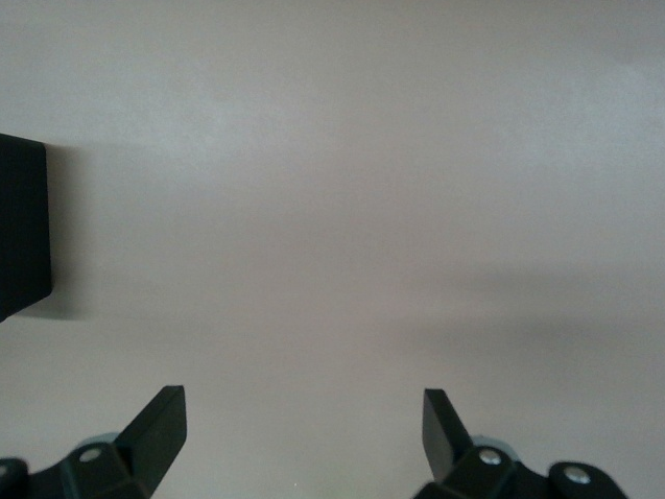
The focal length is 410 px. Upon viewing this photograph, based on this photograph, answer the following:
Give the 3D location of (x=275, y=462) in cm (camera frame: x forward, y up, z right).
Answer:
(62.0, -33.0, -8.9)

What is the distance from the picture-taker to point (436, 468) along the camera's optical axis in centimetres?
12.8

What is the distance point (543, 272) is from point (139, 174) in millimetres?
577

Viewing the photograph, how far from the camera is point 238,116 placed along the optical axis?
543 mm

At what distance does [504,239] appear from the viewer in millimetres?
547

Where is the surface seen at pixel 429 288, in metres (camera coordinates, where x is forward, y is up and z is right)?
(0.564, -0.055, 0.136)

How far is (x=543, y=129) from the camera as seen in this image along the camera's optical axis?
20.57 inches

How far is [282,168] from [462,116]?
0.815ft

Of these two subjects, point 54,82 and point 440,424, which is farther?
point 54,82

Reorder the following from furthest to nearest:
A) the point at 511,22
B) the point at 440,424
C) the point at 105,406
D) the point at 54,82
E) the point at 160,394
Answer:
the point at 105,406 > the point at 54,82 > the point at 511,22 > the point at 160,394 > the point at 440,424

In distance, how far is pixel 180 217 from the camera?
0.570 metres

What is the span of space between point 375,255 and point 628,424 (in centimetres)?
44.6

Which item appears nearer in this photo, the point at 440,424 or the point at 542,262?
the point at 440,424

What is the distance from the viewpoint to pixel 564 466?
0.099 meters

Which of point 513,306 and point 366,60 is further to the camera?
point 513,306

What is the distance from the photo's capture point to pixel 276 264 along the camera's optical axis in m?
0.572

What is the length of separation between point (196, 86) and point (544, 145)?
46.8 cm

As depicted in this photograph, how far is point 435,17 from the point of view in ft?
1.671

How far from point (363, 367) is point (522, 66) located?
0.459 m

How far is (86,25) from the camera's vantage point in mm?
537

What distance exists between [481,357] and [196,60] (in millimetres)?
568

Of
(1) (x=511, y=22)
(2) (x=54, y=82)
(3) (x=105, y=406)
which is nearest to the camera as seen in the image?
(1) (x=511, y=22)

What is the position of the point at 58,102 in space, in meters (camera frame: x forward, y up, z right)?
(0.554, 0.202, -0.376)
